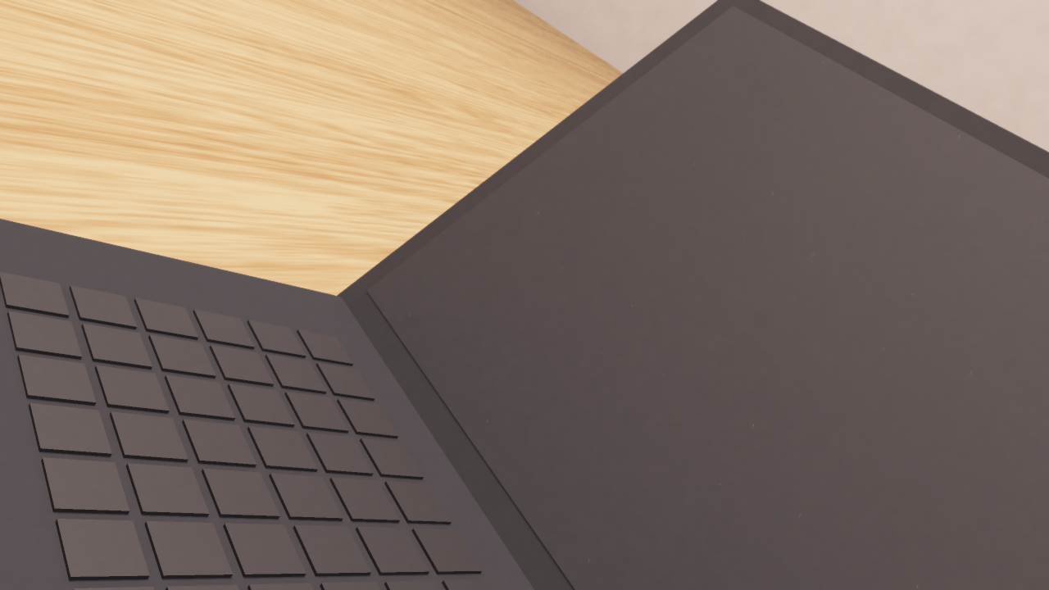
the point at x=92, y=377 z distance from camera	24.3 cm.
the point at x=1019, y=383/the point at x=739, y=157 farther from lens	The point at x=739, y=157.
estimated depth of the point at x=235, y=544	21.7 cm.
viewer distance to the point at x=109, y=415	23.4 cm.
